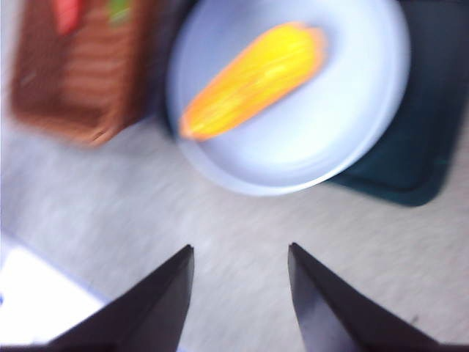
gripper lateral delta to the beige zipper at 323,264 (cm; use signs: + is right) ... Not in the image
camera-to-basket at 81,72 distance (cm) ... 42.1
